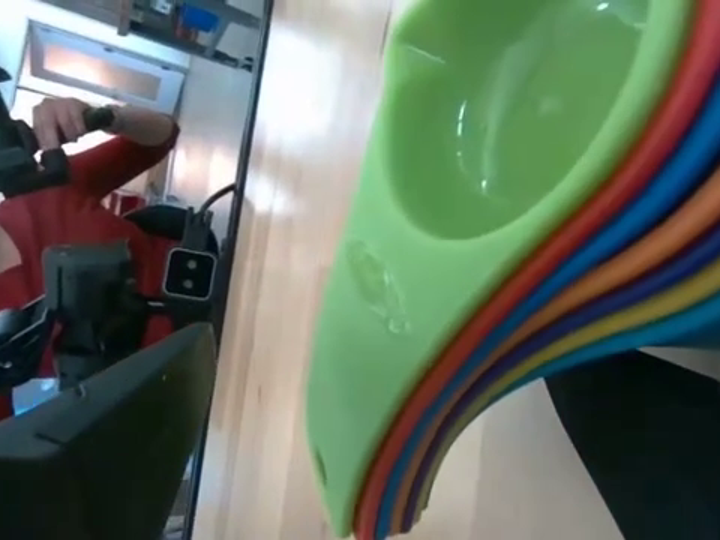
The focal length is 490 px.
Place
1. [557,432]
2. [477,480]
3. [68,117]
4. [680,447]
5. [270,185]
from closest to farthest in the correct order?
[680,447]
[557,432]
[477,480]
[270,185]
[68,117]

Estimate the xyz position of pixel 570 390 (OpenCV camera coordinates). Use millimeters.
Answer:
(41, 24, 98)

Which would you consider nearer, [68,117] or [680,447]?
[680,447]

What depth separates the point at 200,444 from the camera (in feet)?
1.429

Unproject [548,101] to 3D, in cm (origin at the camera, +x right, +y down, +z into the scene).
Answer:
(2.8, -2.5, 7.4)

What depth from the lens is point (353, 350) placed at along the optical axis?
85mm

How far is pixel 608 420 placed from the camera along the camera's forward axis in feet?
0.288

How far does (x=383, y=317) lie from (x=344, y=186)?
18.8cm

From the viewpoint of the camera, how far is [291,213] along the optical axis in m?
0.323

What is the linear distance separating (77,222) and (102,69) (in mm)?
3215

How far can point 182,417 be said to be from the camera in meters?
0.089

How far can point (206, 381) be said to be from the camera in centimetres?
10.1

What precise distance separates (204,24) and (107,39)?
1062mm

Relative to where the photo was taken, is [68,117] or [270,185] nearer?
[270,185]

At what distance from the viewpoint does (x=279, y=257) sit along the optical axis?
33.1cm

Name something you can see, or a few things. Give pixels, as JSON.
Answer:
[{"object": "stacked handles", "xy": [483, 381]}]

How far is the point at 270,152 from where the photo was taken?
392 millimetres

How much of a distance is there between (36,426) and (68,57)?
4087mm
